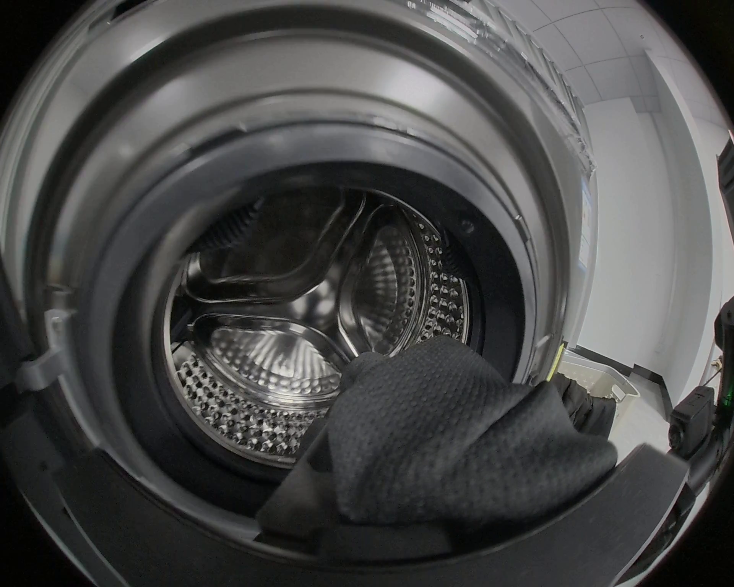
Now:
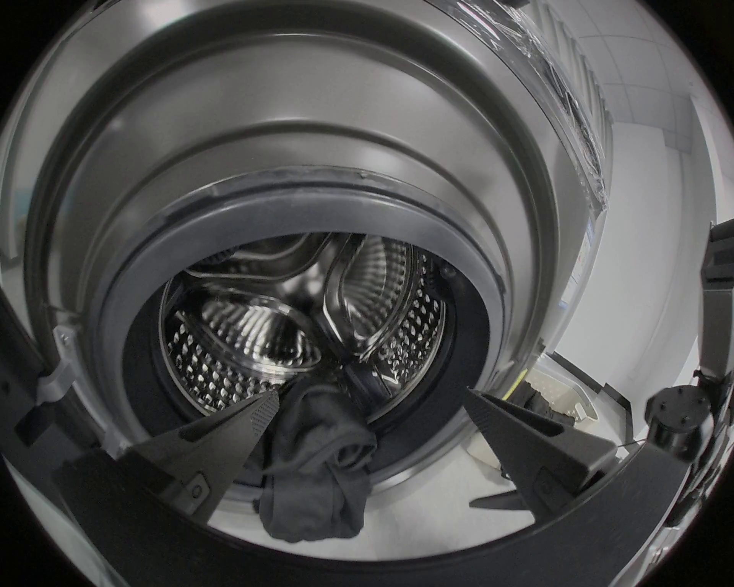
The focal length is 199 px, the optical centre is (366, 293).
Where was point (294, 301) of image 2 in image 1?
[307, 322]
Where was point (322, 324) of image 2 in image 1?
[339, 345]
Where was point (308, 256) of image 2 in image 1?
[316, 272]
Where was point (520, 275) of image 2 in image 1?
[536, 230]
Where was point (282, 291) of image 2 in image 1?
[294, 312]
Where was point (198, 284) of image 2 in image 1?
[206, 311]
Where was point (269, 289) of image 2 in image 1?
[280, 311]
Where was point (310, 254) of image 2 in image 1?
[319, 270]
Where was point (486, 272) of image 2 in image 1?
[505, 216]
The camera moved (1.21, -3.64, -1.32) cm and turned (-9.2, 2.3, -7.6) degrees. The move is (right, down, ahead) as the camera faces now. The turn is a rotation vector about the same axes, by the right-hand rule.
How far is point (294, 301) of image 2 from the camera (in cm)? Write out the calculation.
In image 1: (307, 322)
Lens distortion: small
With the camera's turn undone = (307, 322) rotated by (9.2, -2.3, 7.6) degrees = (297, 281)
Disparity in y = 281 - 301 = -20 px
Pixels from centre = 281 - 293 = -12 px
Depth = (focal length * move down - pixels from centre * move ahead) / disparity = (199 * (-3.64) - (-12) * (-1.32)) / (-20) = (-724.36 - 15.84) / (-20) = -740.2 / (-20) = 37.0 cm
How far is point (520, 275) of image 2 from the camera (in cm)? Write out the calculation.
In image 1: (536, 230)
Lens distortion: too large to triangulate
Estimated depth ~ 13.2 cm
